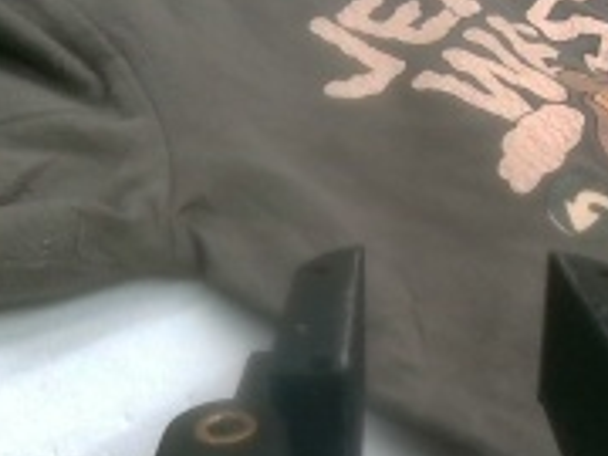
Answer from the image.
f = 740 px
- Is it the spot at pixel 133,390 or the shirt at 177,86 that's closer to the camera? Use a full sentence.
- Looking at the spot at pixel 133,390 and the shirt at 177,86, what sits nearer the lens is the spot at pixel 133,390.
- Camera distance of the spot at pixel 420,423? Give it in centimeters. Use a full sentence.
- The depth at the spot at pixel 420,423 is 13.6 cm.
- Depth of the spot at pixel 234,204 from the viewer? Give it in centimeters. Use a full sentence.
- The distance between the camera and the spot at pixel 234,204 comes out to 17.0 cm.
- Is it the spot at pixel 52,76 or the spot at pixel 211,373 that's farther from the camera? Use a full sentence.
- Looking at the spot at pixel 52,76 and the spot at pixel 211,373, the one further back is the spot at pixel 52,76.
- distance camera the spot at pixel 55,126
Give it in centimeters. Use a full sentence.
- From where the picture was taken, the spot at pixel 55,126 is about 17.4 cm away.
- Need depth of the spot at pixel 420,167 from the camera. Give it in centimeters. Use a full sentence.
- The depth at the spot at pixel 420,167 is 18.9 cm.
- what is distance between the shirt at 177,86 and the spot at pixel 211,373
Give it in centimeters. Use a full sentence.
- The distance from the shirt at 177,86 to the spot at pixel 211,373 is 8.1 cm.
